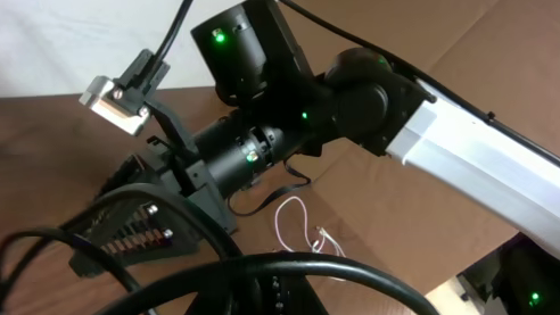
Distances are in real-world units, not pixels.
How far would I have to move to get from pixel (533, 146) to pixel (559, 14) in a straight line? Roughly 66.4 cm.
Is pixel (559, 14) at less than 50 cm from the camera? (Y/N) N.
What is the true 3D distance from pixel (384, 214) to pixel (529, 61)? Roughly 47.8 cm.
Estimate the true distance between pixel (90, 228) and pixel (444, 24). Roughly 85.3 cm.
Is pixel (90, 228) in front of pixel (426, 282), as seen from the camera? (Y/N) Y.
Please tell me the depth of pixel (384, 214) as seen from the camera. Roughly 99.9 cm.
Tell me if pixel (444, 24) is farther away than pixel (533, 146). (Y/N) Y.
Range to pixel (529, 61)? Roughly 80.2 cm.
